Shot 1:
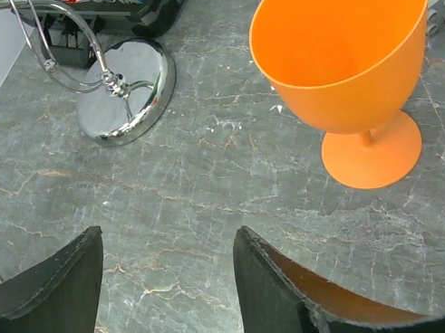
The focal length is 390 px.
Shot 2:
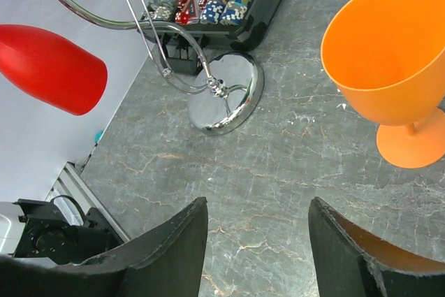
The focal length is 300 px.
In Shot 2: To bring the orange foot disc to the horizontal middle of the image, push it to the left.
